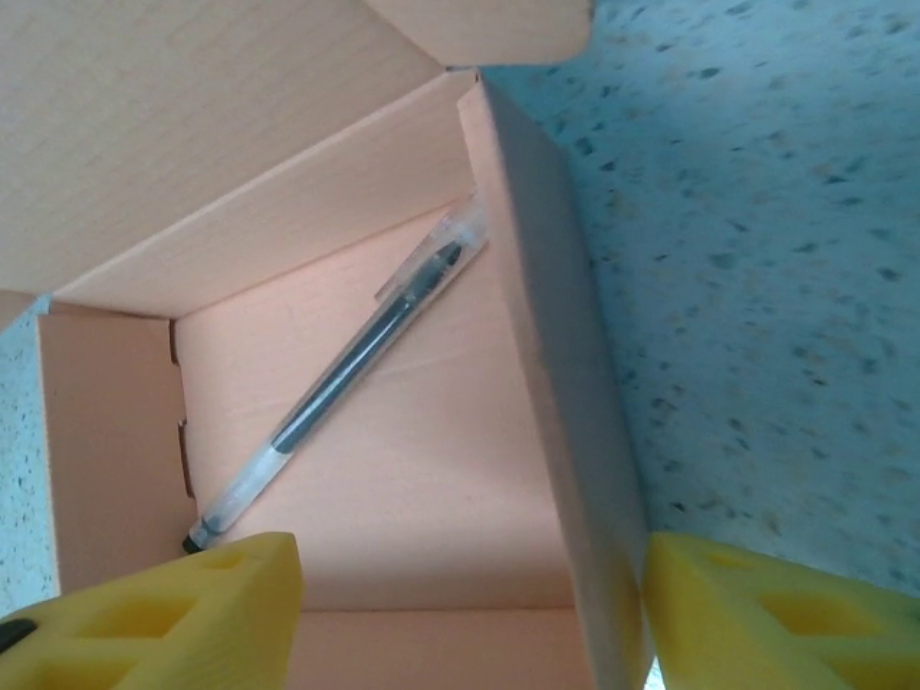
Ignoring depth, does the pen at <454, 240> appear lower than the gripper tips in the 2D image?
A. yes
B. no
B
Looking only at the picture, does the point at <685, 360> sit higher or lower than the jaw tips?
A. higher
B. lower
A
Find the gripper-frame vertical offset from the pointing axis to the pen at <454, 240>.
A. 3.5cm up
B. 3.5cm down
A
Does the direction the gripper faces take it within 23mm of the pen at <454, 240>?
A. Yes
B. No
B
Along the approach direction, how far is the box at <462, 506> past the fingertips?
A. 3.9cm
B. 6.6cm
A
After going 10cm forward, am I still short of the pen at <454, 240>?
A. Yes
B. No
B
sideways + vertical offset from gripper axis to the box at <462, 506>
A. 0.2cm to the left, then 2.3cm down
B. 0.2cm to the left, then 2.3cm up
A
